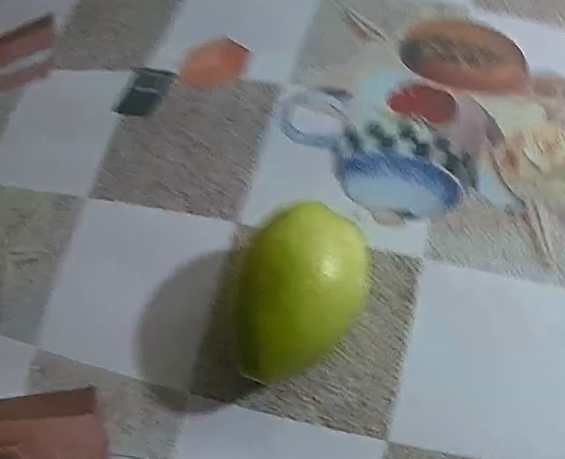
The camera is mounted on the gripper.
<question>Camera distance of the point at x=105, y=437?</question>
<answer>approx. 16.9 centimeters</answer>
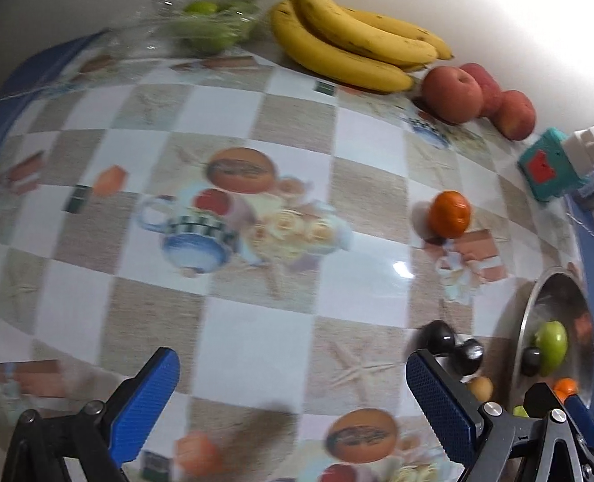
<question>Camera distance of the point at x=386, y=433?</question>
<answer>approx. 14.1 centimeters</answer>
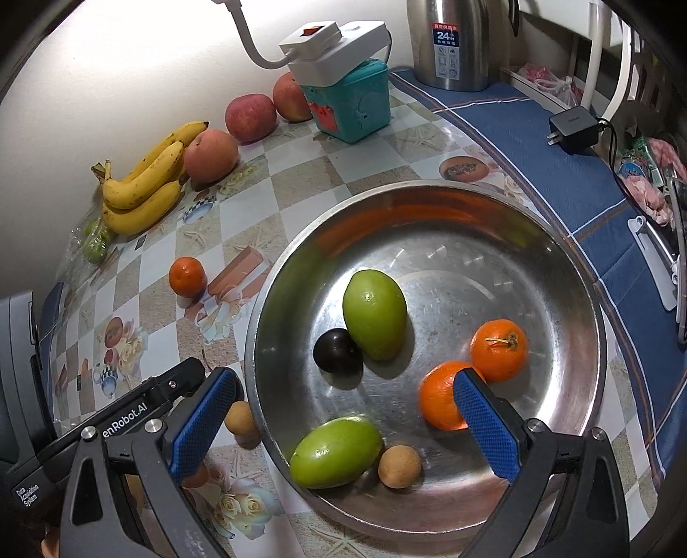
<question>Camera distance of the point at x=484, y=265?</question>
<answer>approx. 17.6 centimeters</answer>
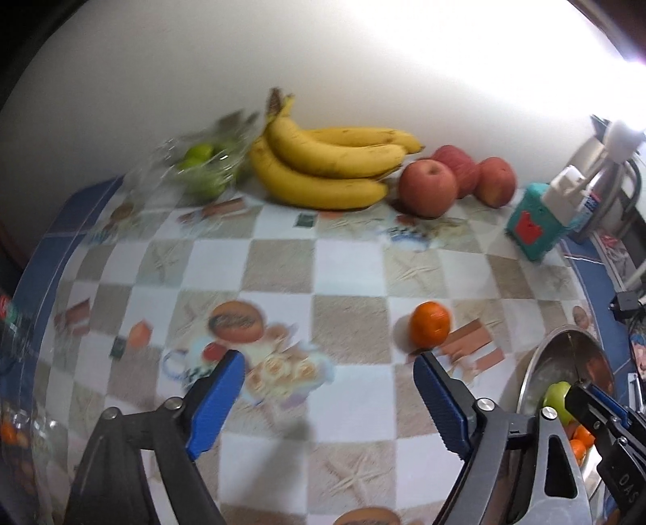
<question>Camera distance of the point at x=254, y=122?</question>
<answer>approx. 31.5 centimeters</answer>
